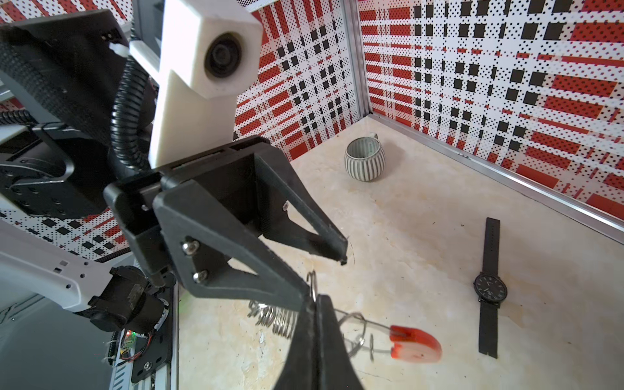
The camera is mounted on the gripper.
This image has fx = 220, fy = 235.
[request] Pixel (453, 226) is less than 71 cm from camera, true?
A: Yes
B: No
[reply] A
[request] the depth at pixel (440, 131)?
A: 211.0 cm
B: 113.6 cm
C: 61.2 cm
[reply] C
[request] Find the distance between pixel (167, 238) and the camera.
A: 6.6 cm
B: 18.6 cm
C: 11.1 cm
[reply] C
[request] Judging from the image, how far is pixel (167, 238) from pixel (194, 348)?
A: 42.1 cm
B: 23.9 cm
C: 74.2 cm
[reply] A
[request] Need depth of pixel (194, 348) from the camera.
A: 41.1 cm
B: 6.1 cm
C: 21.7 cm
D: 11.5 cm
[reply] A
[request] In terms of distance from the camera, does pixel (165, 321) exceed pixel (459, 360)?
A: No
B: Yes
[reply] B
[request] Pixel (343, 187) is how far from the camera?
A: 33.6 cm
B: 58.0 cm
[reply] B
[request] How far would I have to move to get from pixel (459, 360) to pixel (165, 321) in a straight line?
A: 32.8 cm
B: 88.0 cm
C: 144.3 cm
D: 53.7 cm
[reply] D
